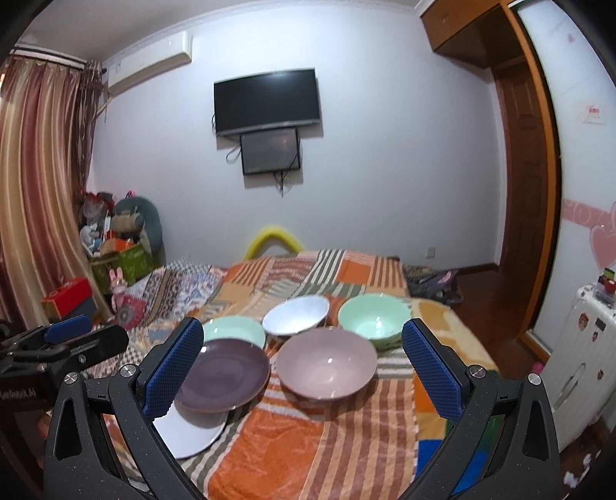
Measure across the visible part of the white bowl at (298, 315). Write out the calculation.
Real size ≈ 14.3 cm
Edge pixels: (263, 327), (328, 303)
Size in pixels = sqrt((328 - 263)^2 + (327 - 303)^2) = 69 px
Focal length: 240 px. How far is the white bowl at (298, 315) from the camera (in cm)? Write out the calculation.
Depth = focal length * real size / size in pixels = 240 * 14.3 / 69 = 49.7 cm
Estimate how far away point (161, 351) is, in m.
0.08
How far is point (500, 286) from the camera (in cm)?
153.4
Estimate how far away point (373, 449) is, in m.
0.22
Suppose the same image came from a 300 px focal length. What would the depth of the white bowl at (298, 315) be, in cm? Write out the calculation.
Depth = focal length * real size / size in pixels = 300 * 14.3 / 69 = 62.2 cm
